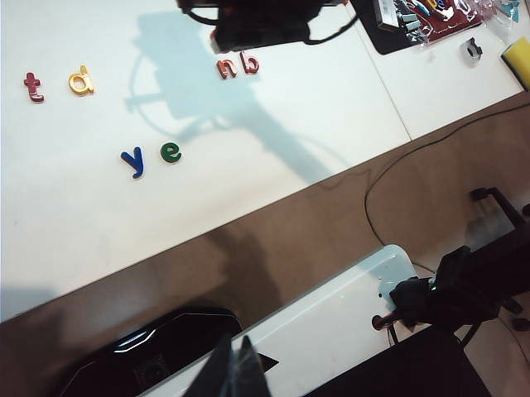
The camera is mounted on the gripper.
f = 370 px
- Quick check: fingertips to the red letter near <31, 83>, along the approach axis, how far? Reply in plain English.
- Looking down the gripper's axis, the fingertips are behind the red letter near <31, 83> by 34.3 cm.
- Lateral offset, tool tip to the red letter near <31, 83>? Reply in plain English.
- The lateral offset of the red letter near <31, 83> from the gripper fingertips is 24.9 cm to the left.
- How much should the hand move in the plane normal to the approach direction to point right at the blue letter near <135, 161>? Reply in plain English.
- In the gripper frame, pointing the fingers straight at the blue letter near <135, 161> calls for a shift of 14.9 cm to the left and 9.0 cm down.
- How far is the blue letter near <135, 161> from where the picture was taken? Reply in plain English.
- The distance from the camera to the blue letter near <135, 161> is 42.7 cm.
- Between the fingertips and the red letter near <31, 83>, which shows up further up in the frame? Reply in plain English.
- The red letter near <31, 83> is further up in the frame.
